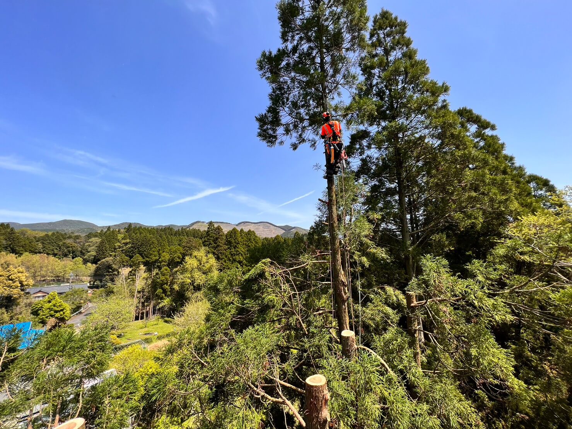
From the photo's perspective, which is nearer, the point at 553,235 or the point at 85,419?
the point at 553,235

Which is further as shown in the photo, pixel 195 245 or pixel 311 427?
pixel 195 245

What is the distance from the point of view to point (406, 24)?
631 centimetres

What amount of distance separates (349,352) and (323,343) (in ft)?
1.36

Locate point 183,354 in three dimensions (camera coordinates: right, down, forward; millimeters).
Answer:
(-2131, 2903, 4316)

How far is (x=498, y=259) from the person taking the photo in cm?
357

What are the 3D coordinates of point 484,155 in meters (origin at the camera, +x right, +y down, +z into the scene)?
(5.26, -1.56, 5.51)

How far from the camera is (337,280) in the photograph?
3.91 m

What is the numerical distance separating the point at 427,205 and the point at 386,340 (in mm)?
4362

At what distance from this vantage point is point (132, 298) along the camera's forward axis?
2398 centimetres

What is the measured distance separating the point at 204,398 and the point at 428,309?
3.90 metres

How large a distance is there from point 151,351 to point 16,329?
978cm

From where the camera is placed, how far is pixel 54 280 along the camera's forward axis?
42.2 metres

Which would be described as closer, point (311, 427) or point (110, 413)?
point (311, 427)

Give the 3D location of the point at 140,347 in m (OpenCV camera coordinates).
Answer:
(-7.99, 7.31, 11.38)

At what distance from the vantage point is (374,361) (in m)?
2.84

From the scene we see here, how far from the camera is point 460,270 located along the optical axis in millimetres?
6352

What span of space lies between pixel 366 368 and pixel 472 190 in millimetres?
5740

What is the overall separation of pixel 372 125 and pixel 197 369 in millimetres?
7115

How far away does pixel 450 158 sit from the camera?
5203mm

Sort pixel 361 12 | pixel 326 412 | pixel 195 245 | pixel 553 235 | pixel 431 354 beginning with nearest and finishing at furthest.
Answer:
1. pixel 326 412
2. pixel 553 235
3. pixel 431 354
4. pixel 361 12
5. pixel 195 245

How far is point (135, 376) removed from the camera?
16.1 feet

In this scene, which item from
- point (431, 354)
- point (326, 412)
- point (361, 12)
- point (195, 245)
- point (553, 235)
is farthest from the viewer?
point (195, 245)
